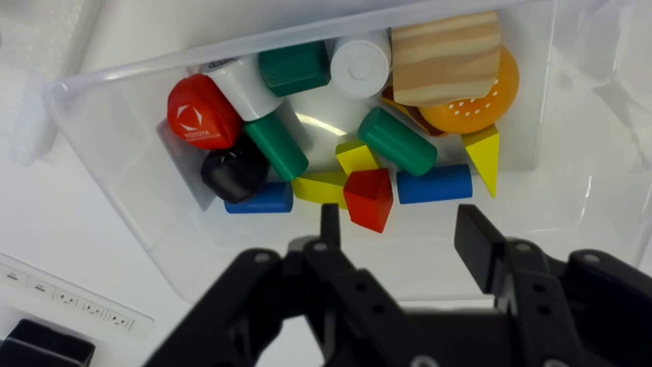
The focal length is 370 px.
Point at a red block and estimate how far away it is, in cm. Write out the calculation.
Position in the image: (369, 199)
Opposite edges: (365, 170), (372, 230)
Apparent size = sqrt((372 - 365)^2 + (230 - 170)^2) = 60 px
True size: about 4.9 cm
Distance = focal length * true size / apparent size = 370 * 4.9 / 60 = 30.2 cm
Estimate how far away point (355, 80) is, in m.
0.235
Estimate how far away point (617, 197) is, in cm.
32.0
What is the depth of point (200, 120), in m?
0.260
